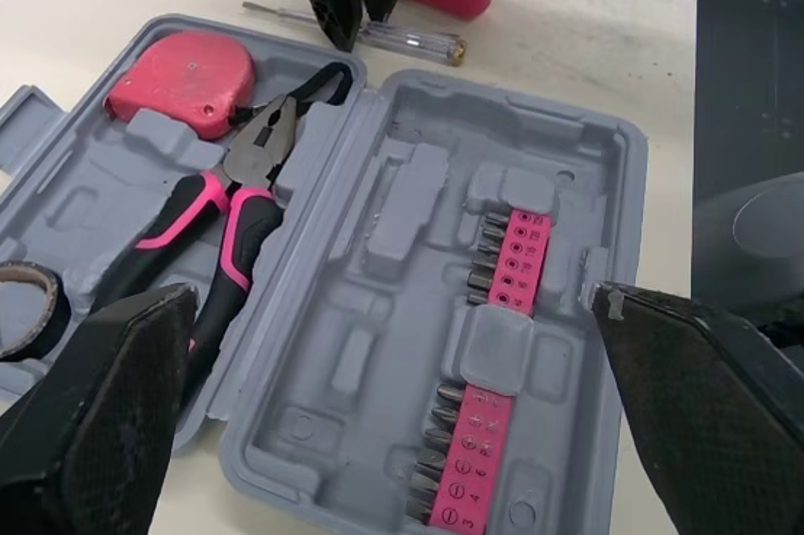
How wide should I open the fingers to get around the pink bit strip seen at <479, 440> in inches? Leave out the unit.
0.7
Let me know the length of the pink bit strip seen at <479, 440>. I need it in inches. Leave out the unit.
1.8
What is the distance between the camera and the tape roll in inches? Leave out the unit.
8.1
